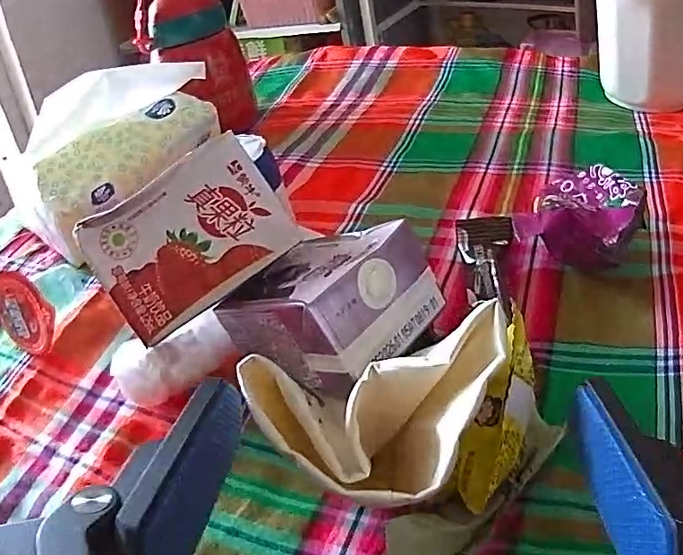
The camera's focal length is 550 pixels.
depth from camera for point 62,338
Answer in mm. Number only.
263
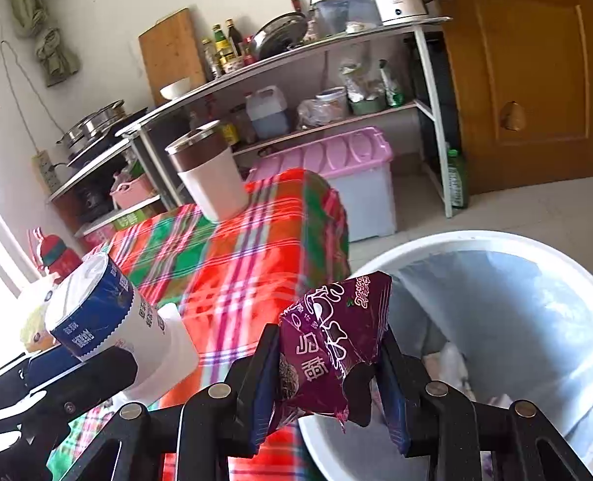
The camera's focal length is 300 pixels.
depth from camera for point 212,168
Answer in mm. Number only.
392
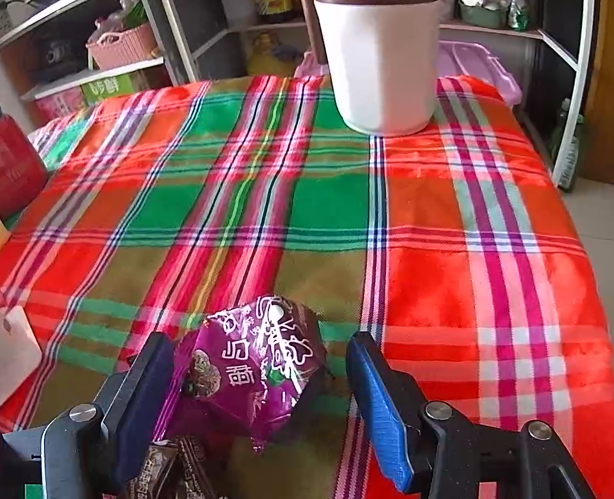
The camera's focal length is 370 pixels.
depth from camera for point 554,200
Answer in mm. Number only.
190
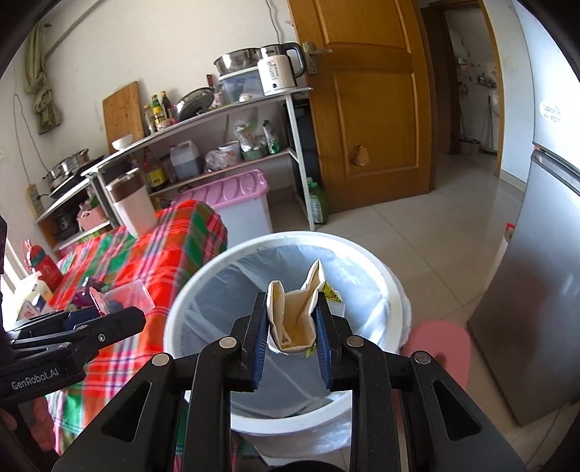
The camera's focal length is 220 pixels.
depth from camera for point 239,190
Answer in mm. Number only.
1014
